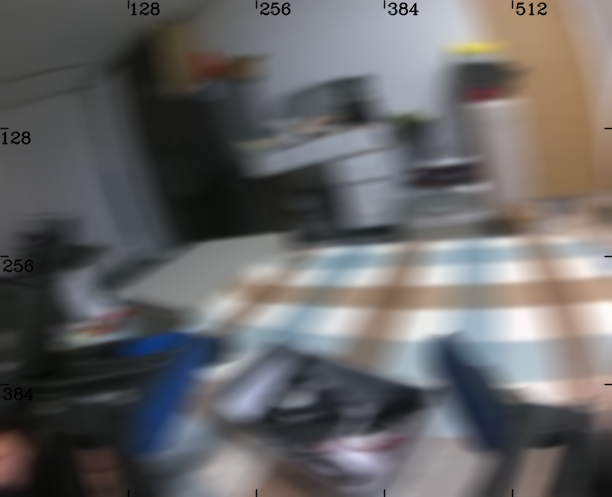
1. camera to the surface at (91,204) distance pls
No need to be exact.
From the look of it, the surface at (91,204) is 104 inches from the camera.
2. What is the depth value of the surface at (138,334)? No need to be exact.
The surface at (138,334) sits 29 inches from the camera.
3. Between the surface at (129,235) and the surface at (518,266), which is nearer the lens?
Between the surface at (129,235) and the surface at (518,266), the nearer to the camera turns out to be the surface at (518,266).
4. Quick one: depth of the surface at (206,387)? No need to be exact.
The surface at (206,387) appears at a camera distance of 13 inches.
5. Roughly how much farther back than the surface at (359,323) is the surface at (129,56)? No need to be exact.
With the surface at (359,323) set to zero depth, the surface at (129,56) sits at 64 inches.
